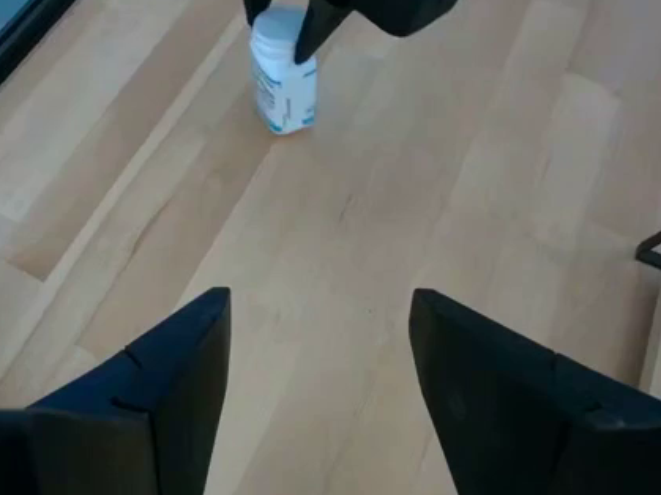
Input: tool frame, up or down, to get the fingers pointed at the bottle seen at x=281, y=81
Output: Up
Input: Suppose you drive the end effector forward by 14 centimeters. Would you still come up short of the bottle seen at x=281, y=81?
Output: Yes
